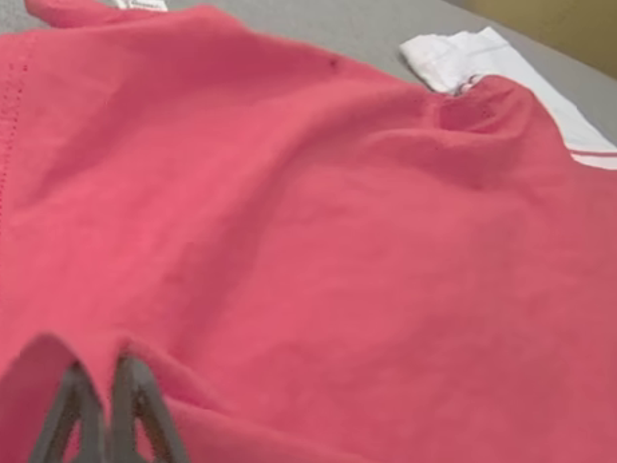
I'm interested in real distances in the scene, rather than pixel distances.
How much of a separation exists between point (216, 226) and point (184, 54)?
0.231 ft

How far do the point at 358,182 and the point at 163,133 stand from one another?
0.085 metres

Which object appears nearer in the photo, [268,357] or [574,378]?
[268,357]

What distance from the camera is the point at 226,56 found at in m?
0.258

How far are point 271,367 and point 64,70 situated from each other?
4.71 inches

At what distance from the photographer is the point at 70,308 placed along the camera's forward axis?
175 mm

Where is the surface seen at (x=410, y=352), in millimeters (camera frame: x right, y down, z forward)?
(34, 43, 245)

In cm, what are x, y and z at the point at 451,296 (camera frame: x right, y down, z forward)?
(5.2, 2.5, 27.2)

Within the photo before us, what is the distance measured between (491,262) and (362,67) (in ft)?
0.328

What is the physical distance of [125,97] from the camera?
22.7 centimetres

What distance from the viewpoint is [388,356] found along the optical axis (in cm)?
23.9

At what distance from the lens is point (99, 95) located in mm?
219

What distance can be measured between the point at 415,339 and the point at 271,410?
0.069 metres

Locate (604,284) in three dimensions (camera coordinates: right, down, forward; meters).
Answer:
(0.129, 0.026, 0.344)

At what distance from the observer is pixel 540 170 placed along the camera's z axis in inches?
14.07

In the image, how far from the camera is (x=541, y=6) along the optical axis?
76.4 centimetres

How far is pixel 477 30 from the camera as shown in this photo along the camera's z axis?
19.33 inches

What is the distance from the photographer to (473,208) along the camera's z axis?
0.318 m

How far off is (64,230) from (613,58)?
0.723m
